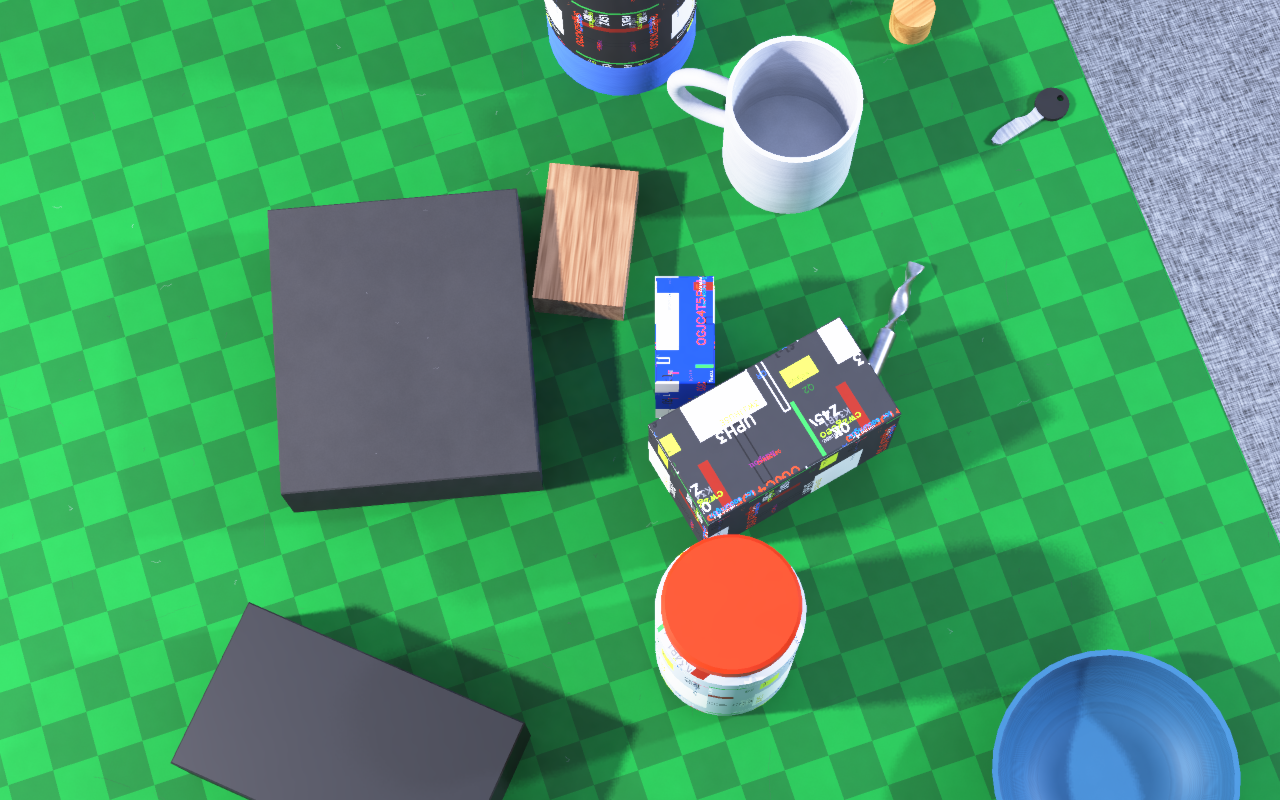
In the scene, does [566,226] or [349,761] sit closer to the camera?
[349,761]

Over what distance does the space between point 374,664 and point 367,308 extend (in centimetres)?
20.0

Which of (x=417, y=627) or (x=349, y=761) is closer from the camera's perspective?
(x=349, y=761)

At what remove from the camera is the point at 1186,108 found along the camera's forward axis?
2.27 meters

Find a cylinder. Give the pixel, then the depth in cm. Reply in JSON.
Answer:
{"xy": [911, 20], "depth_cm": 130.7}

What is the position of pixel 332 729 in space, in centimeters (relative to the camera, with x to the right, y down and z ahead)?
(-16.0, 17.2, 116.8)

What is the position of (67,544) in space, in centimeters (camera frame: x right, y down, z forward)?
(-32.0, 8.1, 125.3)

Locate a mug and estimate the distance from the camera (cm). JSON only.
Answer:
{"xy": [782, 118], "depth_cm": 131.3}

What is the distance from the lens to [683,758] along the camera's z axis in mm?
1218

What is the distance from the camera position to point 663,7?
122.4 cm

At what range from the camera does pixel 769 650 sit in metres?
1.09

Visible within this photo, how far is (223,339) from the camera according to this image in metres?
1.28

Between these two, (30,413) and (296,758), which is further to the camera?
(30,413)

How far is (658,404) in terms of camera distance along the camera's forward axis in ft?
4.07

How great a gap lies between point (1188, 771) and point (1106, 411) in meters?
0.21

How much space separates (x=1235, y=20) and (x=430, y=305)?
132.0cm

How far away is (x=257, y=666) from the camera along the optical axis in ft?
3.86

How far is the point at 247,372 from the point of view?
4.196 ft

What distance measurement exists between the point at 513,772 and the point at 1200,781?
36.8 centimetres
